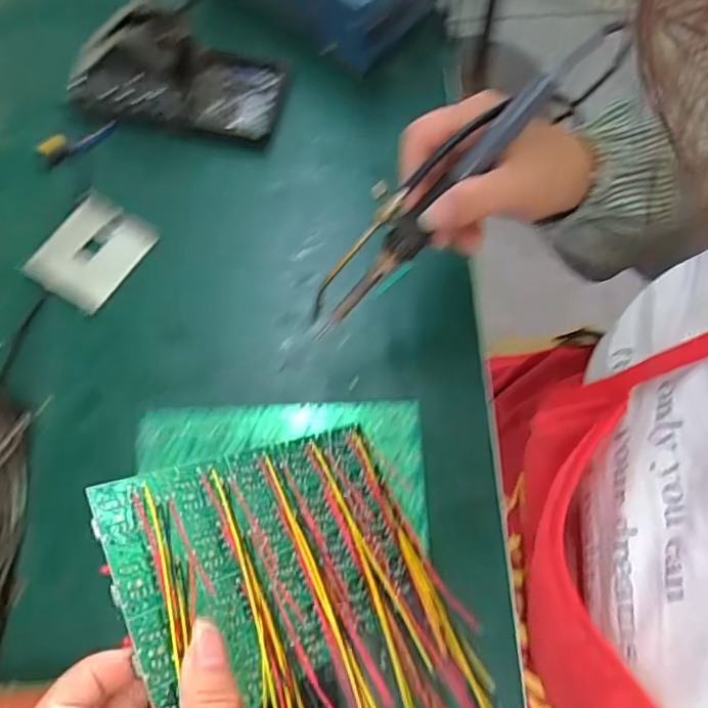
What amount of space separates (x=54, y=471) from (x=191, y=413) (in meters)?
0.101

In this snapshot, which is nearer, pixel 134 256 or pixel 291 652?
pixel 291 652

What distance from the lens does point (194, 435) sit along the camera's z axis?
393mm

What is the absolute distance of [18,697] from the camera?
12.81 inches

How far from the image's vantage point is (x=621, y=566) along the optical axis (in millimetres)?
281

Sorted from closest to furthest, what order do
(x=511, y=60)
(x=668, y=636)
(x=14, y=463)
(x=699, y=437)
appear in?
(x=668, y=636) → (x=699, y=437) → (x=14, y=463) → (x=511, y=60)

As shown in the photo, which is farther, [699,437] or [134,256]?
[134,256]

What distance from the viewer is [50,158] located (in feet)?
1.574

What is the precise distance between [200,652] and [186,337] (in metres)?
0.236

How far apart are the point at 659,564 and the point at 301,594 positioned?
16.0cm

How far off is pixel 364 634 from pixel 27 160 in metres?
0.418

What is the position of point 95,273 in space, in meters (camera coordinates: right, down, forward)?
(-0.186, -0.058, 0.445)

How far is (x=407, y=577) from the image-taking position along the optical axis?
341mm

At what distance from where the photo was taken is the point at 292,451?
12.86 inches

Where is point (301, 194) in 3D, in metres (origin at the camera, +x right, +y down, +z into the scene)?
(-0.041, -0.123, 0.480)

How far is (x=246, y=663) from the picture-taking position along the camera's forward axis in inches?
9.93

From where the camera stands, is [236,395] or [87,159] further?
[87,159]

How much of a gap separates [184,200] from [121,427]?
0.178 metres

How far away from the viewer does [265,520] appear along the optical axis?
0.294 m

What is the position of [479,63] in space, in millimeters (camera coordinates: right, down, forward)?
(244, -565, 1206)

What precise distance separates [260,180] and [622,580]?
0.368 metres

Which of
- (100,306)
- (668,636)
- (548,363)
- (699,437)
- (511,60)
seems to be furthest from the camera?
(511,60)

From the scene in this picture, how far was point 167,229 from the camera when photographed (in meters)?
0.461
